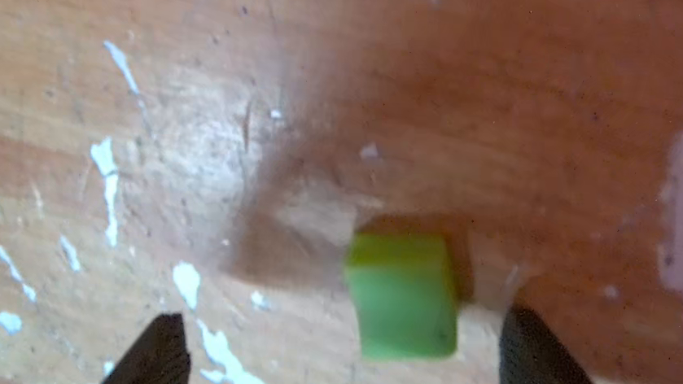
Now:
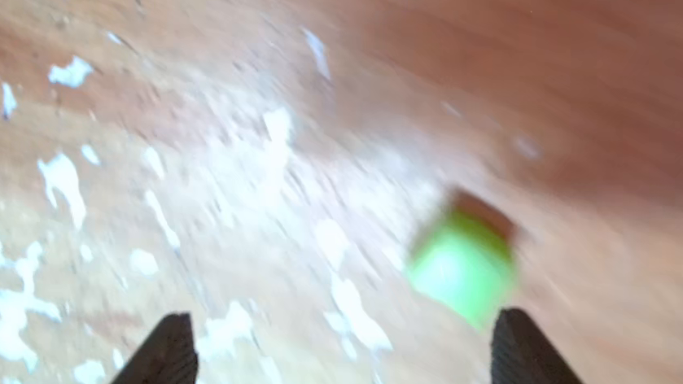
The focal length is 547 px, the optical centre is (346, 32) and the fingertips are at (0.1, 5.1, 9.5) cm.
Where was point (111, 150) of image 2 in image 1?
out of view
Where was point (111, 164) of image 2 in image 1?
out of view
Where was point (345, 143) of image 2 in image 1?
[175, 167]
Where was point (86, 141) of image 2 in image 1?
out of view
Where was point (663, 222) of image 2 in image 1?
[550, 227]
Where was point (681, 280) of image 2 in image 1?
[589, 298]
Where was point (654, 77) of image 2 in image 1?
[500, 45]
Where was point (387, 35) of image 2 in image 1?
[189, 35]
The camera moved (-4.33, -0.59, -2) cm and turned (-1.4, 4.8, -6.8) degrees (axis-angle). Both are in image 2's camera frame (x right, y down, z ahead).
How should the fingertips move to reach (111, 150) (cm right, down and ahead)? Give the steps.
Same point in image 1: out of view, so can't triangulate
Depth ≈ 13.4 cm
Right of the camera ≈ -5.8 cm
Down from the camera ≈ 2.7 cm
From the fingertips = (right, down, depth) - fingertips = (-5.8, 2.7, 13.4) - (0.1, 5.1, 9.5) = (-5.9, -2.4, 3.9) cm
Would closing now pinch that exact spot? no
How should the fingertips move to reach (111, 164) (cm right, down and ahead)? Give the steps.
Same point in image 1: out of view, so can't triangulate
Depth ≈ 13.5 cm
Right of the camera ≈ -5.8 cm
Down from the camera ≈ 3.1 cm
From the fingertips = (right, down, depth) - fingertips = (-5.8, 3.1, 13.5) - (0.1, 5.1, 9.5) = (-5.9, -2.0, 4.0) cm
Would closing now pinch that exact spot? no
